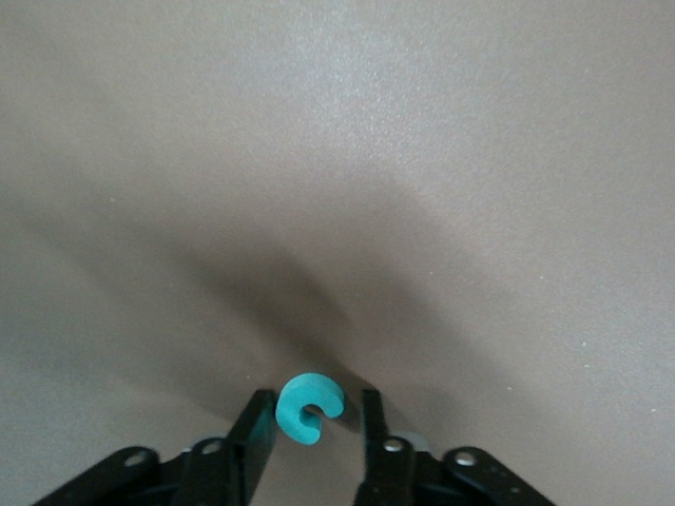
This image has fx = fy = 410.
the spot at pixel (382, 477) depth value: 96 millimetres
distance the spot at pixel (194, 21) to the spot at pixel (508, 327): 147 millimetres
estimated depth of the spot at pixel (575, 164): 135 millimetres
